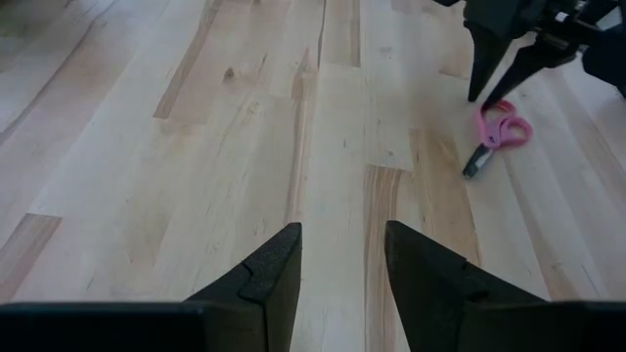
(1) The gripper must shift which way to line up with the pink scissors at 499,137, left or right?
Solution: right
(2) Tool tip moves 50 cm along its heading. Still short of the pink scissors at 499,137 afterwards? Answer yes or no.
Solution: No.
